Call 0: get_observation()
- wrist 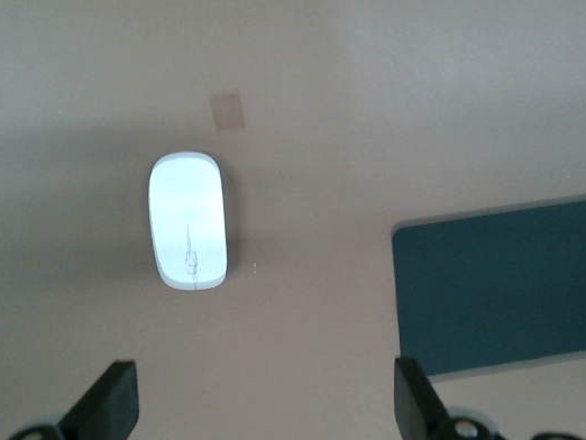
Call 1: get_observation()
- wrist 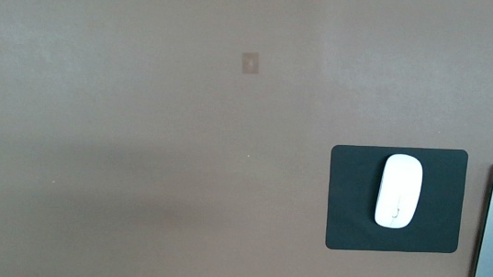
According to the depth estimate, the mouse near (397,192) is 526 mm from the camera.
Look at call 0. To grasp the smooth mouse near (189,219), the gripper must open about 62 mm.
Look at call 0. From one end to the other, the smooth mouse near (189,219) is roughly 119 mm.
